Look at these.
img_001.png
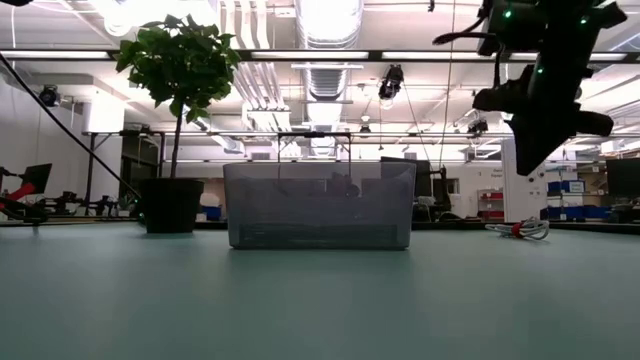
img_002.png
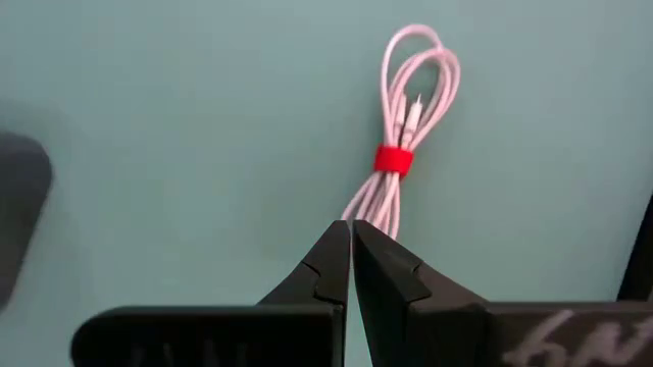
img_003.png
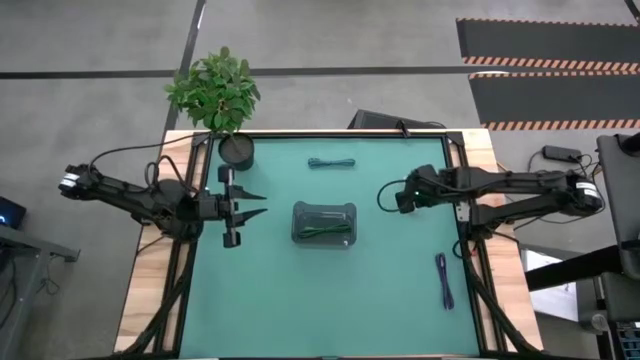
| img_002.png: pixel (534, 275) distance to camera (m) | 0.190 |
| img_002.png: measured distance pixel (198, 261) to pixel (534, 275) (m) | 0.199 |
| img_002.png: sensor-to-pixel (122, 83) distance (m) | 0.210 |
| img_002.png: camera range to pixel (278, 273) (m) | 0.202 |
